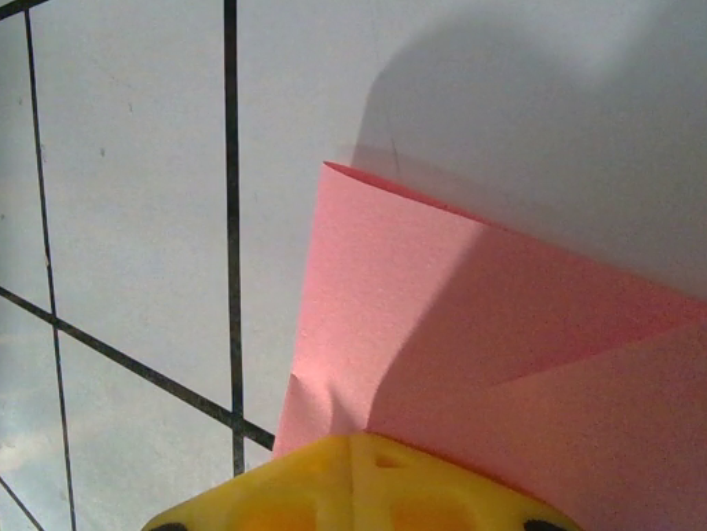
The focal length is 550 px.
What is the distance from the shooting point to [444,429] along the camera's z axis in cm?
7.9

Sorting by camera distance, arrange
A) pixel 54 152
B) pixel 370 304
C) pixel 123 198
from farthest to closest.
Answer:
pixel 54 152 > pixel 123 198 > pixel 370 304

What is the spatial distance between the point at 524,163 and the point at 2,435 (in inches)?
10.58

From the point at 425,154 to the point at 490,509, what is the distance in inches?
1.85

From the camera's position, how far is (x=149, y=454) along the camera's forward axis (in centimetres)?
14.8

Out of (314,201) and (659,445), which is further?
(314,201)

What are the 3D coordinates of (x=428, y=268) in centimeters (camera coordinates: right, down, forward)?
(1.1, 0.0, 7.8)

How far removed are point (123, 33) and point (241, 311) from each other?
7.3cm

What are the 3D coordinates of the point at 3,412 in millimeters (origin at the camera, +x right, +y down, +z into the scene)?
(-156, 65, 236)

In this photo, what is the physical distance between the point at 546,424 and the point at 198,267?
3.10 inches

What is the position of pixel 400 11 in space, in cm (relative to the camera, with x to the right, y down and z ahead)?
(0.7, -3.6, 7.6)

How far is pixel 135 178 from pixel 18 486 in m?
0.19

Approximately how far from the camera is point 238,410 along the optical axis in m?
0.12

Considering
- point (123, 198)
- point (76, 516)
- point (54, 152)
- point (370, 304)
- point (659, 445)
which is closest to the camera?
point (659, 445)

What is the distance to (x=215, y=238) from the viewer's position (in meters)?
0.11

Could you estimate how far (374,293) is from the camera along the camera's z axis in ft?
0.28

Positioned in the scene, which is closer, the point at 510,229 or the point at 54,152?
the point at 510,229

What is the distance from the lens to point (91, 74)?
138 mm

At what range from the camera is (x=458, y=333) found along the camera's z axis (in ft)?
0.25

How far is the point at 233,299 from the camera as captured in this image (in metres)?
0.11

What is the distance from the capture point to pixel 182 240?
12.1cm

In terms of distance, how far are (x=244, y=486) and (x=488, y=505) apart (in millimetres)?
32
